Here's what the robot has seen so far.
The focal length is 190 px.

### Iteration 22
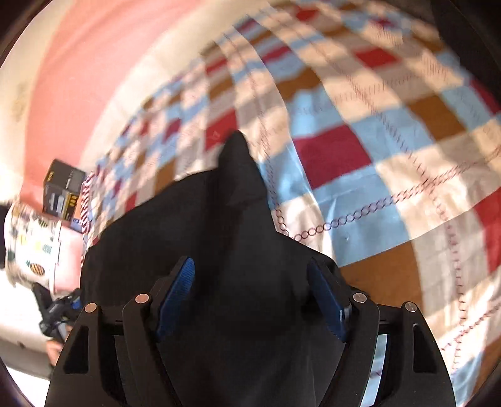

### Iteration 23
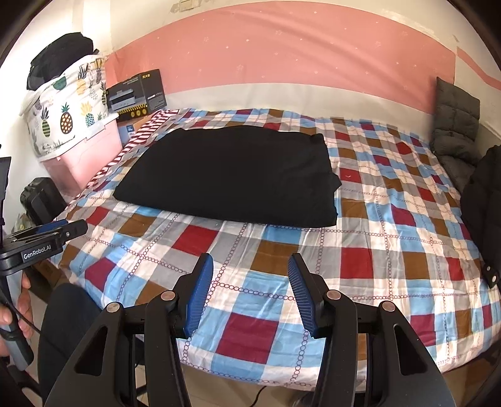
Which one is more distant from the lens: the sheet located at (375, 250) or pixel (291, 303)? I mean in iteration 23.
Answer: the sheet located at (375, 250)
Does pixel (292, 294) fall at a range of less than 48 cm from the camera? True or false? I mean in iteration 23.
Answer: true
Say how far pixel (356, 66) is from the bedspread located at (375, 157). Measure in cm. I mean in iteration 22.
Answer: 17 cm
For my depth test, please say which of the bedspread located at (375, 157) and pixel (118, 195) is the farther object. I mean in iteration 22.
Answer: pixel (118, 195)
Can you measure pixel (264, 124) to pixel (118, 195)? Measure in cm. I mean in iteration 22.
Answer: 52 cm
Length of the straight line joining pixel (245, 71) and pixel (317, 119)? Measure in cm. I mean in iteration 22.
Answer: 25 cm
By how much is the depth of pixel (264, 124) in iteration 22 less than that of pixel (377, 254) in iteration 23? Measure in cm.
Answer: 6 cm
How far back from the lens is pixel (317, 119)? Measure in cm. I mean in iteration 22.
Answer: 21 cm
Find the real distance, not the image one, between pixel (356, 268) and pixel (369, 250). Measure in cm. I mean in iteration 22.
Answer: 2 cm
